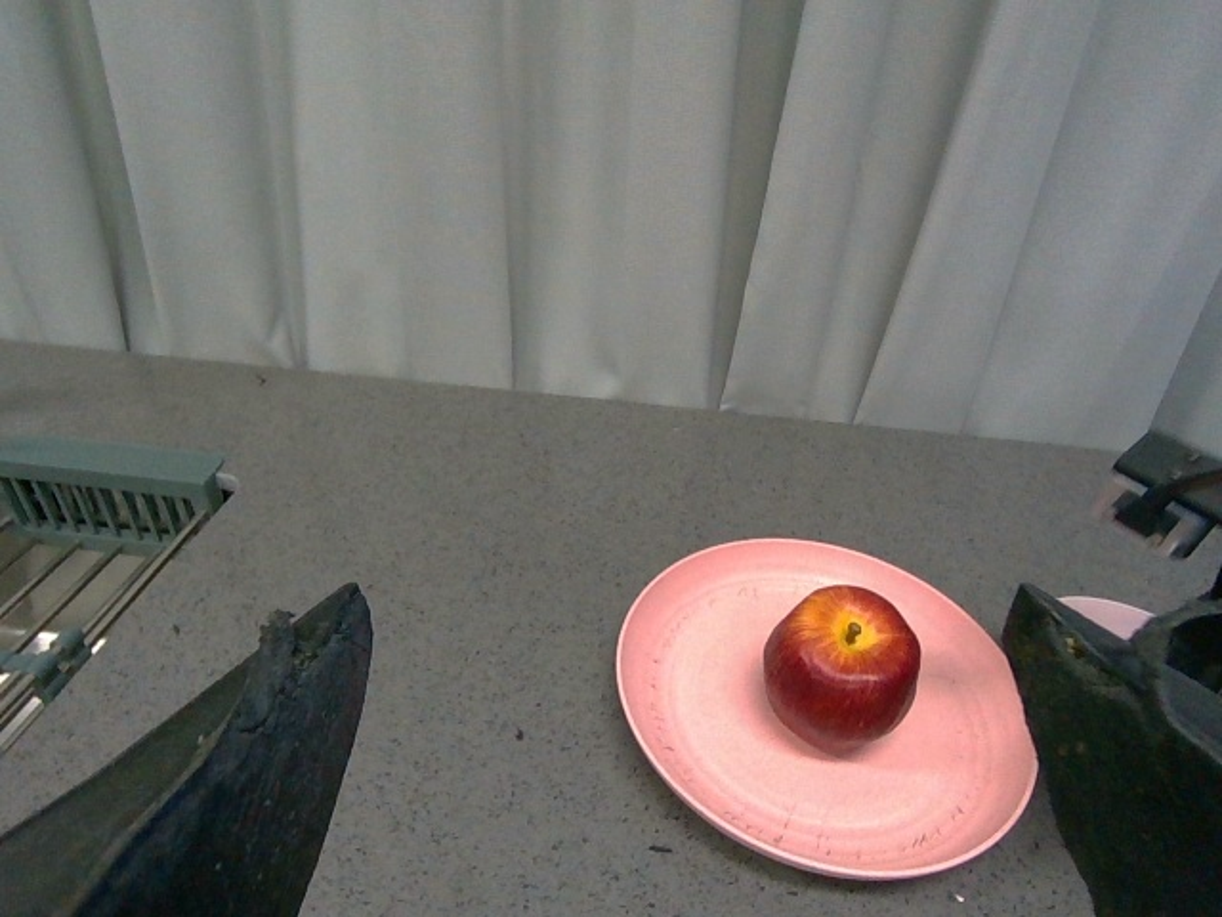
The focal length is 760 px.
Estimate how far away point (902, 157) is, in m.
0.599
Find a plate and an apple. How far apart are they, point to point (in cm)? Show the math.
Plate: pixel (919, 803), depth ≈ 38.6 cm
Apple: pixel (842, 658), depth ≈ 37.6 cm
Gap in the image plane ≈ 8.8 cm
Depth gap = 38.6 − 37.6 = 1.0 cm
Total distance = √(gap in the image plane² + depth gap²) = √(8.8² + 1.0²) = 8.9 cm
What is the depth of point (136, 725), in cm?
41.3
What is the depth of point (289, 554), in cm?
53.5
